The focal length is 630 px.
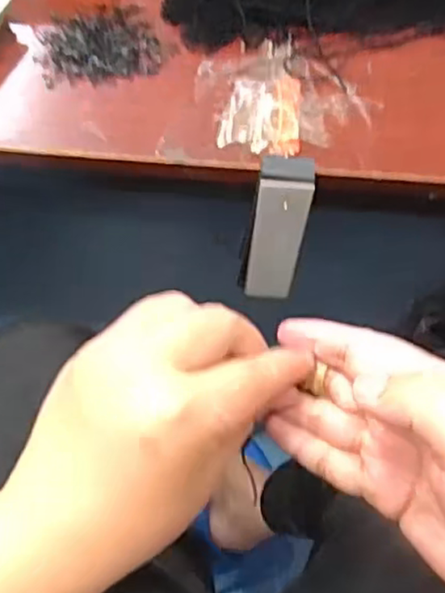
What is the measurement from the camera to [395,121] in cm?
44.1

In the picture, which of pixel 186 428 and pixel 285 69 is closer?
pixel 186 428

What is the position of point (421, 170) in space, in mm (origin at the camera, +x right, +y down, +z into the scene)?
(124, -76, 424)

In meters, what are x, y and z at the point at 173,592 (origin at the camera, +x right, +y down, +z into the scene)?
(-0.032, 0.197, 0.397)

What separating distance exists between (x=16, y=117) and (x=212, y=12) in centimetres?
15.8

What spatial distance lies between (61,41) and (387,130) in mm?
237

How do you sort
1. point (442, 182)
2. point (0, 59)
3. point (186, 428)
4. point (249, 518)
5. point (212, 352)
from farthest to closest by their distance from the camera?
point (249, 518) → point (0, 59) → point (442, 182) → point (212, 352) → point (186, 428)

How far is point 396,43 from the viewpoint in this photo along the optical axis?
0.482 m

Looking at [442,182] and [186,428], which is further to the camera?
[442,182]

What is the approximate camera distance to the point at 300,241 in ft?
1.440

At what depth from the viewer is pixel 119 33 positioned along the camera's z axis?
1.583 feet

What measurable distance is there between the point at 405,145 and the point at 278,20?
0.133 metres

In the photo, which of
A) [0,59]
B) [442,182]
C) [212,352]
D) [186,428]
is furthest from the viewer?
[0,59]

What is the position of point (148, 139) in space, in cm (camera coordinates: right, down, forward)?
(-5.1, -10.2, 43.6)

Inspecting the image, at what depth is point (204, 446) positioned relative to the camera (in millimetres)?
215

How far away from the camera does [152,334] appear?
0.223 metres

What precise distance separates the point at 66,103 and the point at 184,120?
0.278ft

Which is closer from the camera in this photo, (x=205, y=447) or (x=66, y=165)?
(x=205, y=447)

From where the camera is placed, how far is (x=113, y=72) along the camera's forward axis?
1.527ft

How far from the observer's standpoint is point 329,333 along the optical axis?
0.266 meters

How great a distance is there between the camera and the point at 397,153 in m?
0.430

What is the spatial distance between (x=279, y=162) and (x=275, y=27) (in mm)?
129

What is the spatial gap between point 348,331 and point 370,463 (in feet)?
0.174
